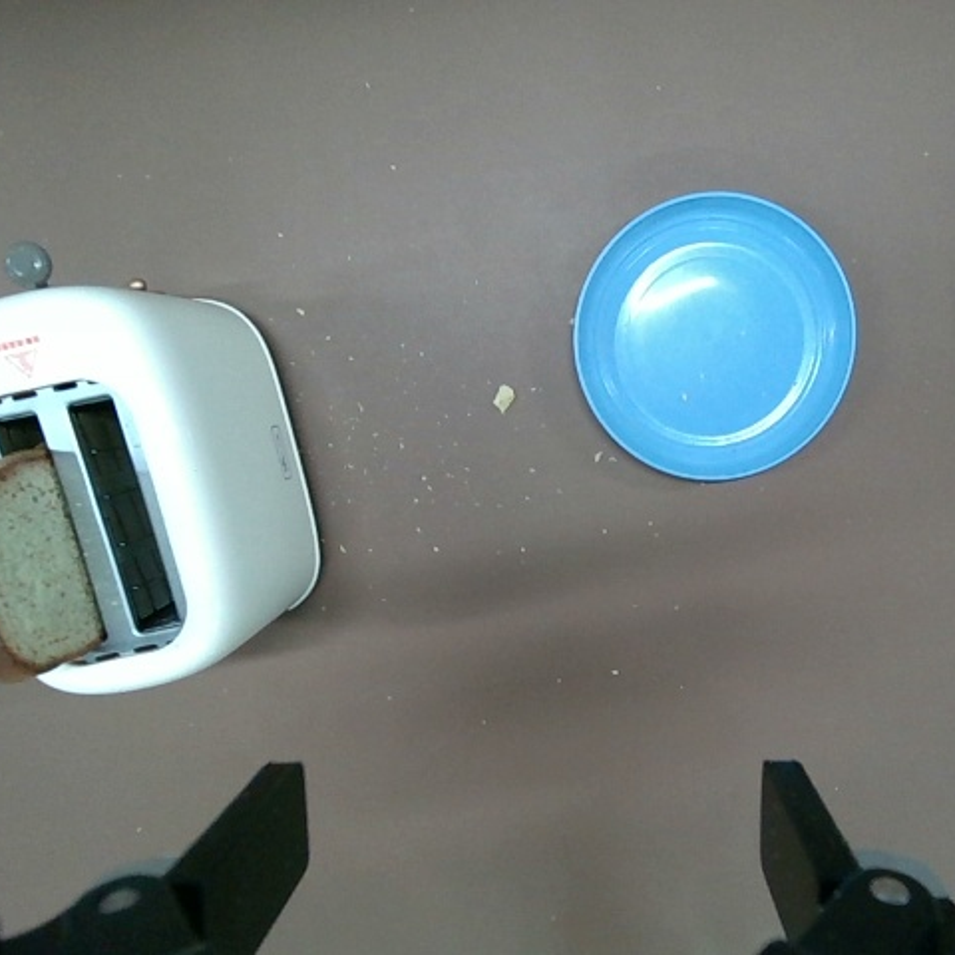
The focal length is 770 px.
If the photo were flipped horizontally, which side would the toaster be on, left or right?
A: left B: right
B
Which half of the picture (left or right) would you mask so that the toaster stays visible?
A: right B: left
A
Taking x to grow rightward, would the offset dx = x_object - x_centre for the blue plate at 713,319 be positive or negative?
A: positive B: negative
A
